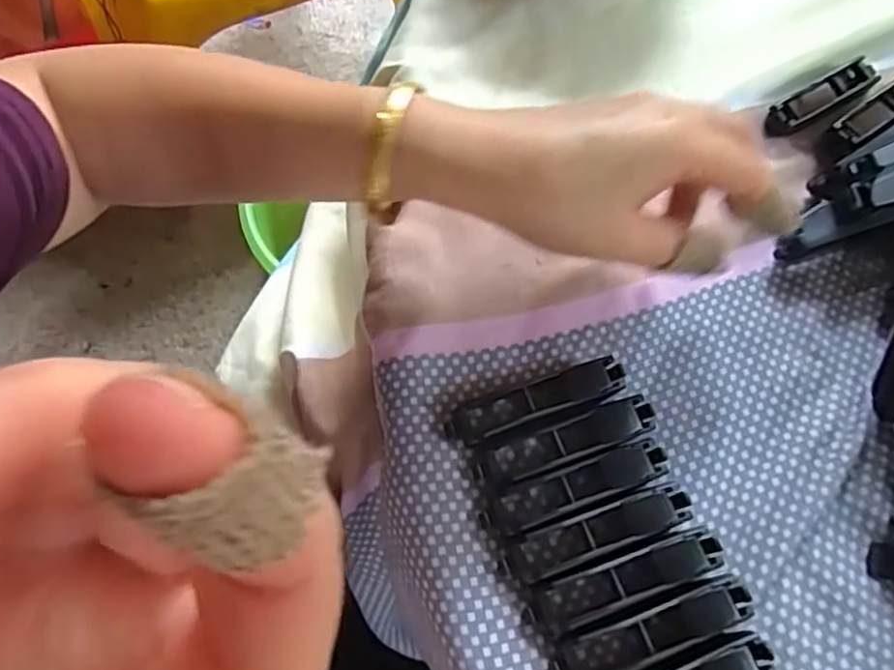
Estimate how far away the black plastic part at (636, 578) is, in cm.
25.4
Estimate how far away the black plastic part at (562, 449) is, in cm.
27.6
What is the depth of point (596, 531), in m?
0.253
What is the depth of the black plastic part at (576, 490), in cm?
26.9
